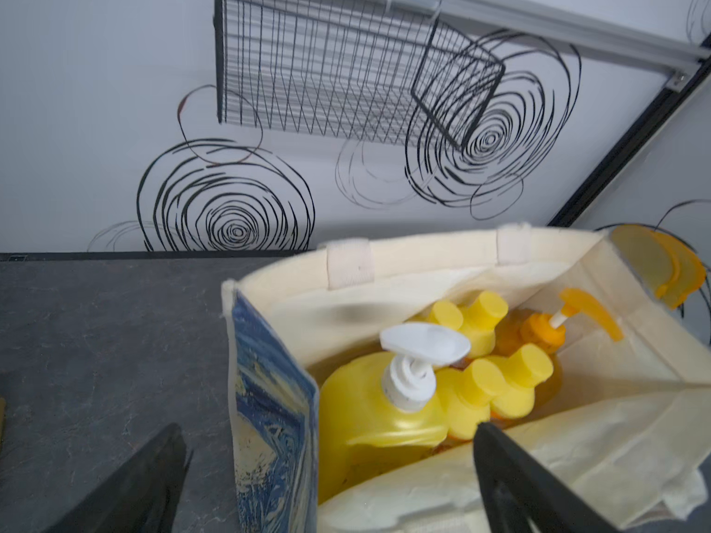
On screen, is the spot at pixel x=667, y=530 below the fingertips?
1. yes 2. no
1
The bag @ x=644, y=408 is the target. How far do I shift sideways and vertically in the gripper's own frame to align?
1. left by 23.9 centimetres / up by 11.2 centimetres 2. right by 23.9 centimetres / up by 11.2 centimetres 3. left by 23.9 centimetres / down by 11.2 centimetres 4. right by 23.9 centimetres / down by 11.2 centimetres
4
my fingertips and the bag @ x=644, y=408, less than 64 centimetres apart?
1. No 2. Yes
2
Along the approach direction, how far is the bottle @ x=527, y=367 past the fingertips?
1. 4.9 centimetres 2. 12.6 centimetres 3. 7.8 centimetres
2
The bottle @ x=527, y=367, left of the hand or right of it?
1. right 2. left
1
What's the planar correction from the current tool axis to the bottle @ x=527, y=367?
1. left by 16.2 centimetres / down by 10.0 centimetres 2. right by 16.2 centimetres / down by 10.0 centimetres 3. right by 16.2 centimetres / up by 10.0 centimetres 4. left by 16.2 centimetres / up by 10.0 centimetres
2
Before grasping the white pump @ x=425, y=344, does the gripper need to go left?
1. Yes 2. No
2
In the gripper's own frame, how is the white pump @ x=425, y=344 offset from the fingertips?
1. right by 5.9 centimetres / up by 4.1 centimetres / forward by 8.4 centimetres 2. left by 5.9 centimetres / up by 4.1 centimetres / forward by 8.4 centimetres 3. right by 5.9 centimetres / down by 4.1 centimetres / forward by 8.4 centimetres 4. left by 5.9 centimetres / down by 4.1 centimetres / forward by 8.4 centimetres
3
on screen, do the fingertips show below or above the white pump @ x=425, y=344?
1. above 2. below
2
